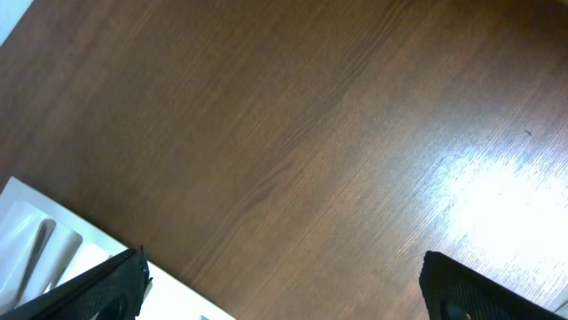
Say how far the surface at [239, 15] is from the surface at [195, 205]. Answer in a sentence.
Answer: The actual distance between the surface at [239, 15] and the surface at [195, 205] is close to 10.2 in.
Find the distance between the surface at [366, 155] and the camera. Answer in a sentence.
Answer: From where the picture was taken, the surface at [366, 155] is about 14.8 in away.
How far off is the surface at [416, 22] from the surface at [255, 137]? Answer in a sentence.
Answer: The 3D distance between the surface at [255, 137] and the surface at [416, 22] comes to 10.2 in.
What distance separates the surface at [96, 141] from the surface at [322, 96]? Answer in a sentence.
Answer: Between the surface at [96, 141] and the surface at [322, 96], the distance is 12.3 in.
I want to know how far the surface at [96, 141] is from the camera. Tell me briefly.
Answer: The surface at [96, 141] sits 15.4 in from the camera.
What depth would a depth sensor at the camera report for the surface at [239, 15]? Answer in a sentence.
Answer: Relative to the camera, the surface at [239, 15] sits at a depth of 15.0 in.
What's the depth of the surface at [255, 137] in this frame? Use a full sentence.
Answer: The distance from the camera to the surface at [255, 137] comes out to 15.1 in.
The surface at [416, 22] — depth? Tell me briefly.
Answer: The camera depth at the surface at [416, 22] is 14.6 in.
